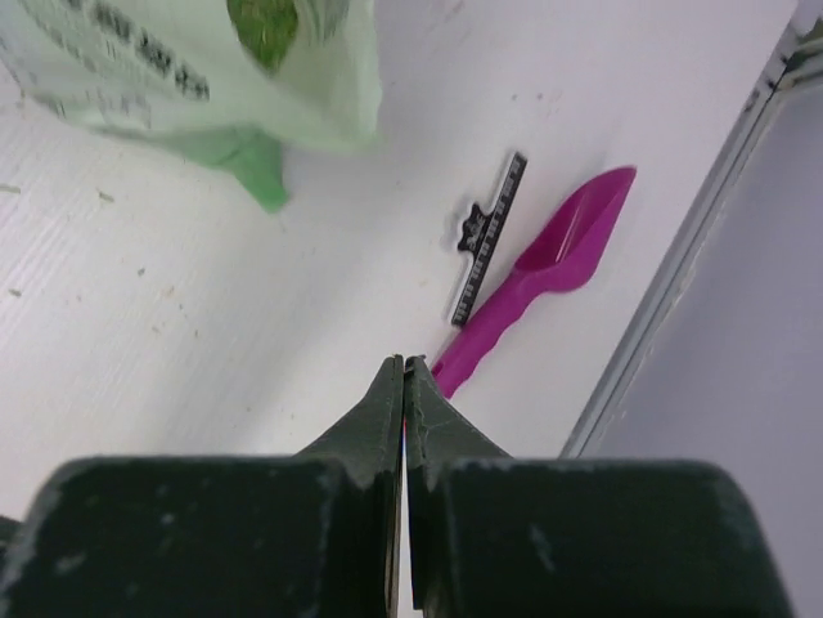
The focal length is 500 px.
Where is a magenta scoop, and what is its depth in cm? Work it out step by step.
Pixel: (558, 263)
Opposite edges: (452, 394), (635, 169)
Apparent span = √((635 - 452)² + (394 - 169)²) = 290 px
True span ≈ 22.1 cm
Distance = focal length × true span / apparent span = 500 × 22.1 / 290 = 38.1 cm
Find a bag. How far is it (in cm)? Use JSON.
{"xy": [207, 80], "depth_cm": 15.9}
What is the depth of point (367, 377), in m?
0.39
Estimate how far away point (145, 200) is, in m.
0.33
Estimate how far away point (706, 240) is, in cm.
51.2
